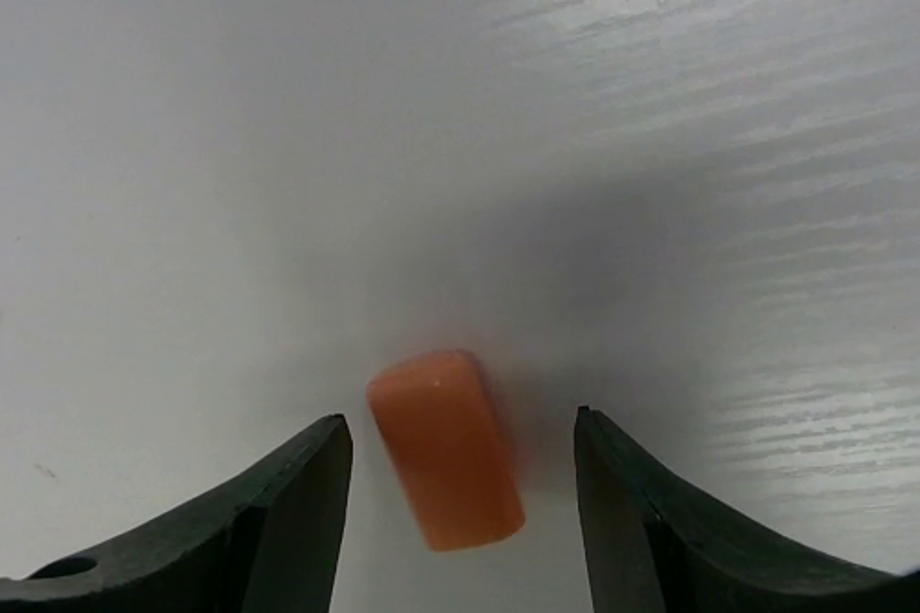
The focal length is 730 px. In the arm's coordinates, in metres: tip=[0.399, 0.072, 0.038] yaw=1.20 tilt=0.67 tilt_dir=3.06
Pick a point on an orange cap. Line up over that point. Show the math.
Orange cap: at (445, 447)
Spot straight below the gripper: (462, 426)
Gap right in the image ≈ -0.005 m
Gap up in the image ≈ -0.005 m
Image right, in the arm's axes = (cos(yaw), sin(yaw)) = (cos(1.20), sin(1.20)) = (0.362, 0.932)
Image up, in the arm's axes = (-sin(yaw), cos(yaw)) = (-0.932, 0.362)
Move = gap right × image right + gap up × image up = -0.005 × (0.362, 0.932) + (-0.005) × (-0.932, 0.362) = (0.003, -0.006) m
New position = tip + move = (0.399, 0.072) + (0.003, -0.006) = (0.402, 0.066) m
Length of the move = √(0.003² + (-0.006)²) = 0.007 m
Lined up before the move (within 0.02 m)? 0.007 < 0.02, so yes
